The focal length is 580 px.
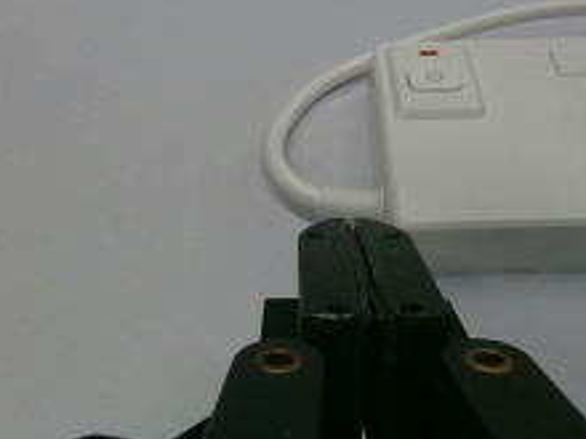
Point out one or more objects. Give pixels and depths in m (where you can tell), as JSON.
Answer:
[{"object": "short white cord", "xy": [278, 147]}, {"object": "power button", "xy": [438, 78], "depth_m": 0.195}]

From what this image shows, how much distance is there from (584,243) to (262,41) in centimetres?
16.1

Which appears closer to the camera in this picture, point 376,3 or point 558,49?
point 558,49

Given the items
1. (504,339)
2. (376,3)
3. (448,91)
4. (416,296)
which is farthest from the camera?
(376,3)

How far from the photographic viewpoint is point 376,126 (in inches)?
7.90

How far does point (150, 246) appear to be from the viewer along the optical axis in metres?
0.19

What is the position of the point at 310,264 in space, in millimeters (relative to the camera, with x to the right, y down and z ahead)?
(3, 7, 90)

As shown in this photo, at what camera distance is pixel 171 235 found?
19.4 cm

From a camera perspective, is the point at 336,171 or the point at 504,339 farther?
the point at 336,171

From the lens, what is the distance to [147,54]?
0.26 metres

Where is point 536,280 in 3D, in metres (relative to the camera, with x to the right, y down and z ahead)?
(0.075, 0.019, 0.177)

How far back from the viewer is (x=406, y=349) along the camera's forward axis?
0.249ft

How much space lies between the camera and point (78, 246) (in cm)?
19.4

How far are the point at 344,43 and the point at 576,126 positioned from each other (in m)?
0.11

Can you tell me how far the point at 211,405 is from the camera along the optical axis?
6.19 inches

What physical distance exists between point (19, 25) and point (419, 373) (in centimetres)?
27.2

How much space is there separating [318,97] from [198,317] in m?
0.10

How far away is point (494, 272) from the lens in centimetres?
17.9
